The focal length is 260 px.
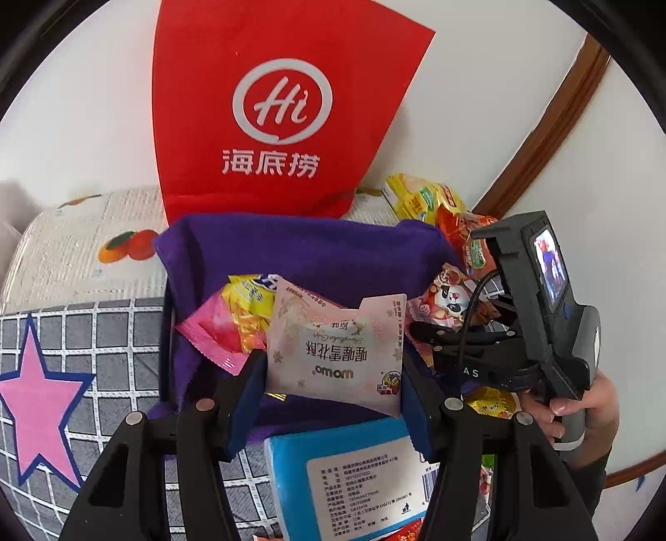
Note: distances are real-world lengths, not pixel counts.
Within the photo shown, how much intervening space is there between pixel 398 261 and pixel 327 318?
241mm

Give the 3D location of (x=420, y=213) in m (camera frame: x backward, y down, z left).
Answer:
(-0.355, -0.113, -0.136)

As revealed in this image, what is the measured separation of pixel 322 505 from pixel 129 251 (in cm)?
30.0

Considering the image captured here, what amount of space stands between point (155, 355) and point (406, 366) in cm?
19.9

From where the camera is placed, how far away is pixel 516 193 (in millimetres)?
492

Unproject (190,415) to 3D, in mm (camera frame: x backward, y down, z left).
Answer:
(-62, 38, 42)

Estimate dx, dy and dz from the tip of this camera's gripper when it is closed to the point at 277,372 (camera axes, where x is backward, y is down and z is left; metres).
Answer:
(0.031, 0.000, 0.021)

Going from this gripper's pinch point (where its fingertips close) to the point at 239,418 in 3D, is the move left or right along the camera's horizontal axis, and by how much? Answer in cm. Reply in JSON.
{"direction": "left", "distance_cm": 2.8}

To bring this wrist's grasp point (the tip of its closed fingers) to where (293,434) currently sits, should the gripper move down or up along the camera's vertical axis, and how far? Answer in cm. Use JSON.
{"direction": "down", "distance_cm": 5.2}

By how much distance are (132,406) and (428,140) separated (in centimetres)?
54.3

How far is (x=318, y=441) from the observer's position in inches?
5.27

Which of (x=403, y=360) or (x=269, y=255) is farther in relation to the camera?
(x=269, y=255)

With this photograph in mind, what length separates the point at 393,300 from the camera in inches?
3.91

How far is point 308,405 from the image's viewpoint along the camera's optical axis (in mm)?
191

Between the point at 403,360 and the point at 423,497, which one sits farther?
the point at 423,497

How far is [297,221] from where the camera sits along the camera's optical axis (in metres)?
0.27

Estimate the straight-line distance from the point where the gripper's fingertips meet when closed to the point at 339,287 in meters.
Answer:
0.15

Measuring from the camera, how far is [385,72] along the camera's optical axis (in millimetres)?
161

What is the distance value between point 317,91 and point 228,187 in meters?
0.13

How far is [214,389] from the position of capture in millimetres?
174

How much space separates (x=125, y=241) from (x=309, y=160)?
0.752ft

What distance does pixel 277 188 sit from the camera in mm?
252

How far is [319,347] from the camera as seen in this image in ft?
0.31

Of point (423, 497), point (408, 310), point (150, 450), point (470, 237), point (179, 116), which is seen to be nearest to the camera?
point (150, 450)

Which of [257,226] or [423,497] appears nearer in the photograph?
[423,497]

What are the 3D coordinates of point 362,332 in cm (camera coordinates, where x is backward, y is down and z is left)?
(-9.5, 1.6, -1.3)

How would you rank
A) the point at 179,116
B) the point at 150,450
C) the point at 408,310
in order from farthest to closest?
the point at 408,310
the point at 179,116
the point at 150,450
